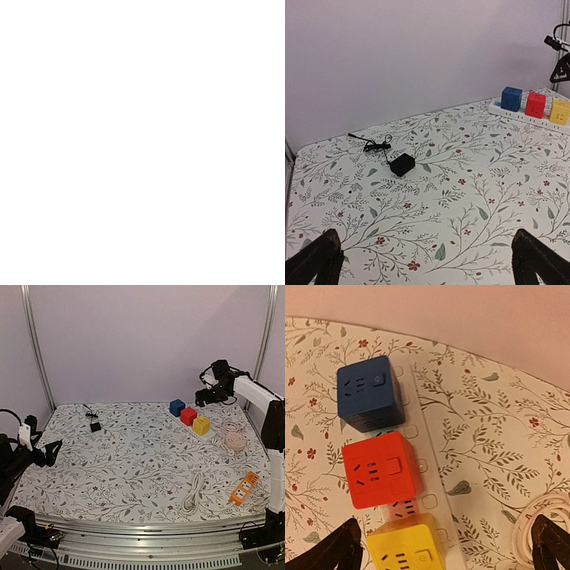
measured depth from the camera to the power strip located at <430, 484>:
24.3 centimeters
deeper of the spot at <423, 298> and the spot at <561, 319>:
the spot at <423, 298>
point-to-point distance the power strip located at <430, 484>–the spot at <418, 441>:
5.7 centimeters
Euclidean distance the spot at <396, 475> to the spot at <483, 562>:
17.7 centimeters
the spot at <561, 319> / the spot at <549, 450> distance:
18.0 centimeters
